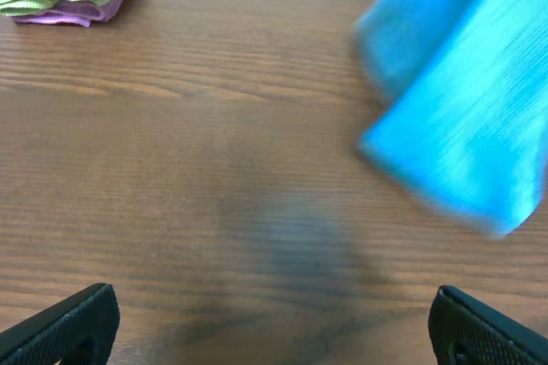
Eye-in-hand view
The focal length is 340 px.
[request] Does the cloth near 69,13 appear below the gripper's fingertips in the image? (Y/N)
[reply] N.
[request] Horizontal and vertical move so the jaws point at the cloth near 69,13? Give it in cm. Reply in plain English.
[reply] 19 cm left and 8 cm up to line up with the cloth near 69,13.
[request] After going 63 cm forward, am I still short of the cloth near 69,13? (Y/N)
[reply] N
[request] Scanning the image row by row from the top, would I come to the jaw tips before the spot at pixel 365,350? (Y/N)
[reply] Y.
